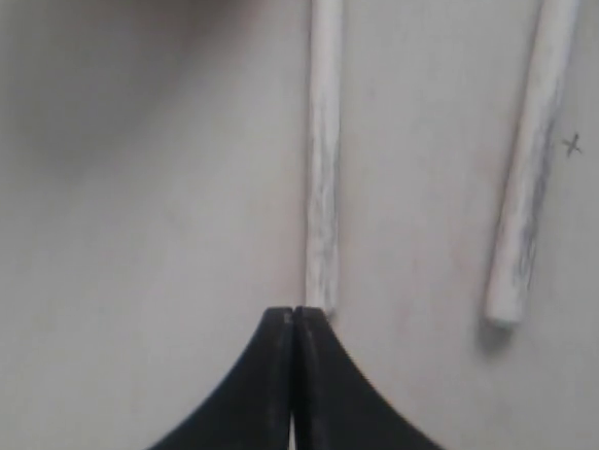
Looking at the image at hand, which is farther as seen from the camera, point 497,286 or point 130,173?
point 130,173

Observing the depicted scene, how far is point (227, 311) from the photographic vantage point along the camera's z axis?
0.23 m

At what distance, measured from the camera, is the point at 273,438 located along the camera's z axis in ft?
0.22

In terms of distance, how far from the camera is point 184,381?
0.23m

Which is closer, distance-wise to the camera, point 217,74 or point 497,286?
point 497,286

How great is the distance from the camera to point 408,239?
21.8 centimetres

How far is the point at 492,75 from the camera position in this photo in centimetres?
21.4

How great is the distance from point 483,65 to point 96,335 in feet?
0.70

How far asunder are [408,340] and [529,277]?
5.5 cm

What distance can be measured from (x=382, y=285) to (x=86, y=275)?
5.55 inches

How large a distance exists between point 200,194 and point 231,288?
0.05m

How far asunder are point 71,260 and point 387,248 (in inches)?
5.99

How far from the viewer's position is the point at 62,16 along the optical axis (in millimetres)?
255

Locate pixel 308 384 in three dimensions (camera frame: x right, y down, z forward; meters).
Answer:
(0.001, 0.027, 0.086)

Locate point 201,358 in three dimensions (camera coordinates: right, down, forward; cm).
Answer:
(-4.5, 6.1, 23.3)

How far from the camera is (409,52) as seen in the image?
0.22 m

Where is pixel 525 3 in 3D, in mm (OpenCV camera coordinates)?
(95, -93, 213)

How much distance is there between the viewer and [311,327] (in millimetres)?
104

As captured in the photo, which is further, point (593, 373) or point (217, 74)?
point (217, 74)

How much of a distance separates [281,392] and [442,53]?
182 millimetres

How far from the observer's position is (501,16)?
21.4 centimetres
